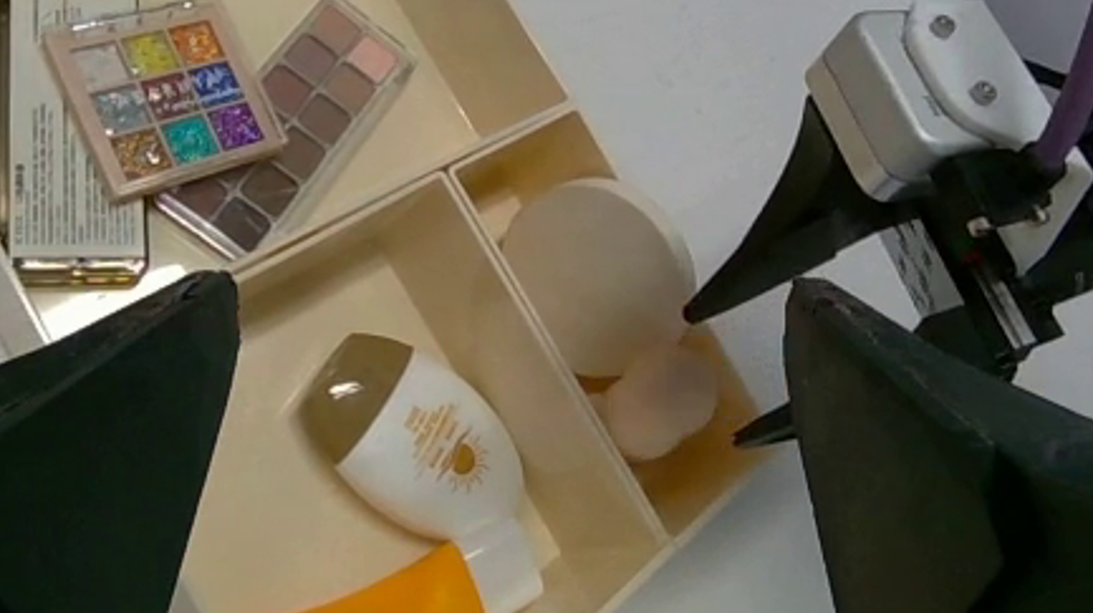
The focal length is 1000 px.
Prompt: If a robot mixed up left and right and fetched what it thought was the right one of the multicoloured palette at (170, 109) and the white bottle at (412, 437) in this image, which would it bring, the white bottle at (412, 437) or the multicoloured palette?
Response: the multicoloured palette

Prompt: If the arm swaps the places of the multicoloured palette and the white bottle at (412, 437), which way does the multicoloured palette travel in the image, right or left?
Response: right

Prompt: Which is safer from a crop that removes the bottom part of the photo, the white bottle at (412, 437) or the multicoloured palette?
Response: the multicoloured palette

